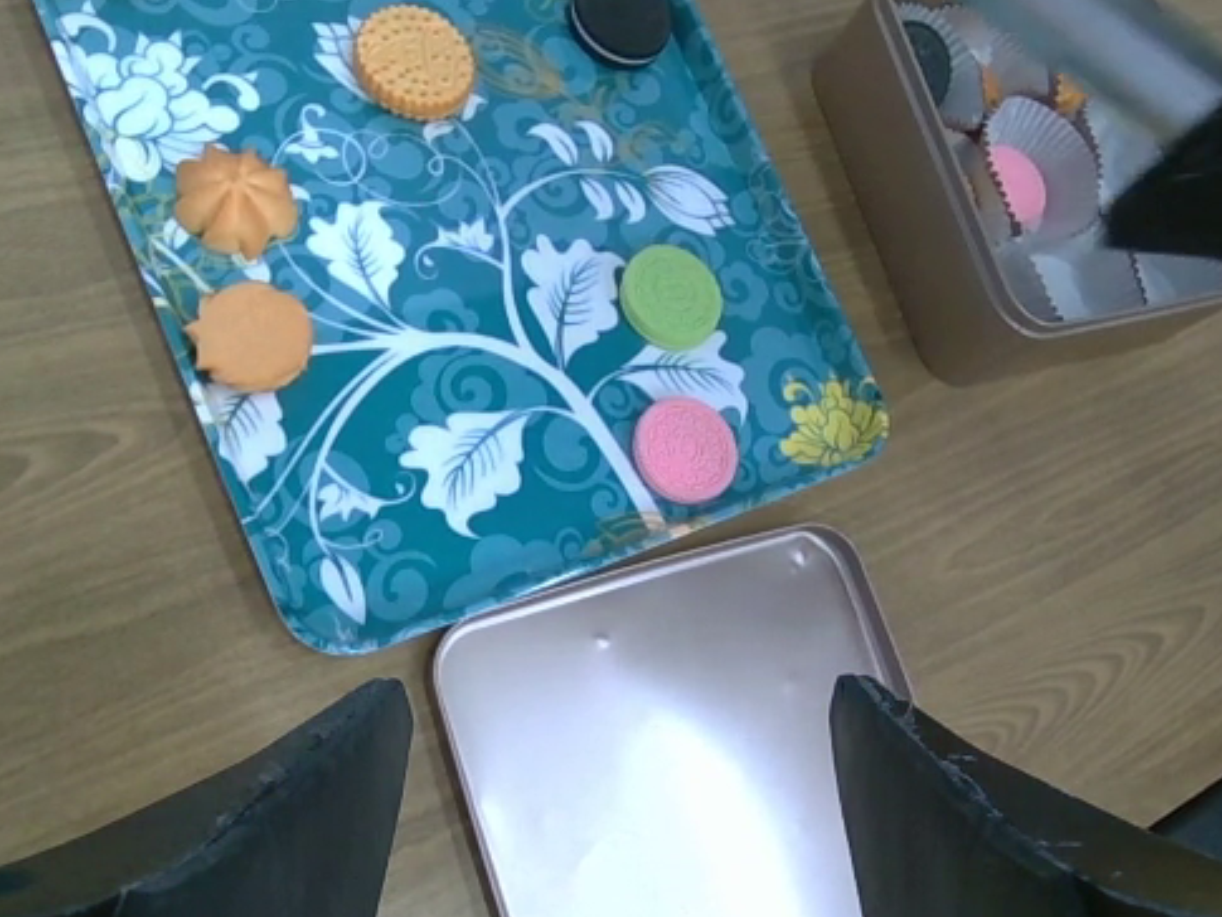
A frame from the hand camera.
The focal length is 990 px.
* **grip width for the cookie at (671, 298):** 0.045 meters
* **distance camera to the cookie at (671, 298):** 0.409 meters
